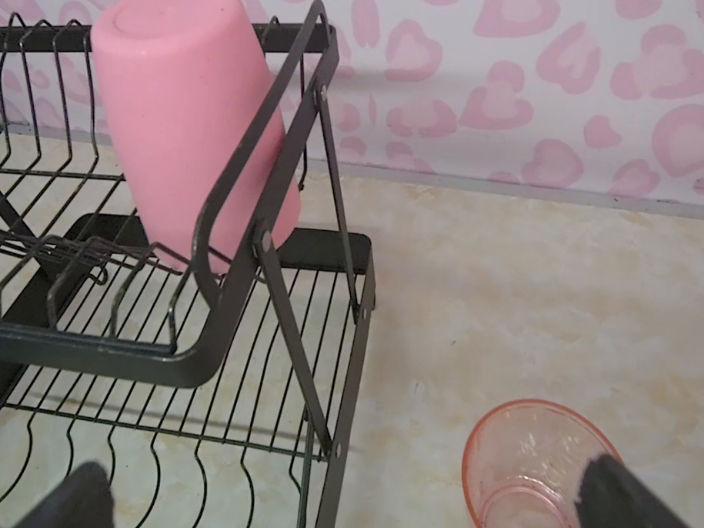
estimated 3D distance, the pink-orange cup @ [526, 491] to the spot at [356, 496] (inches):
4
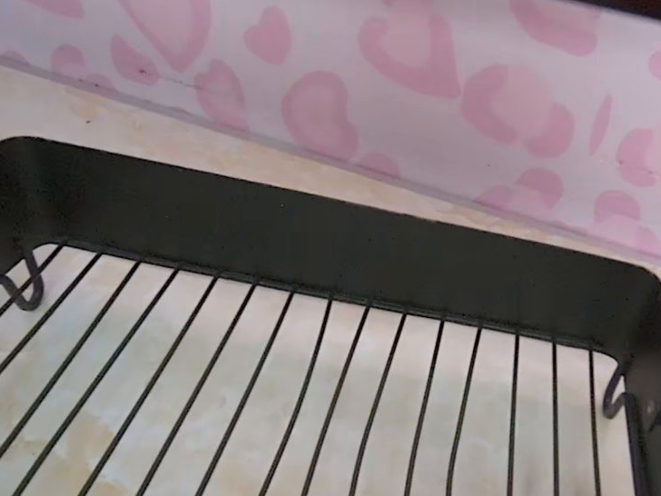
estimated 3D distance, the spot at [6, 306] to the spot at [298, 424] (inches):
5
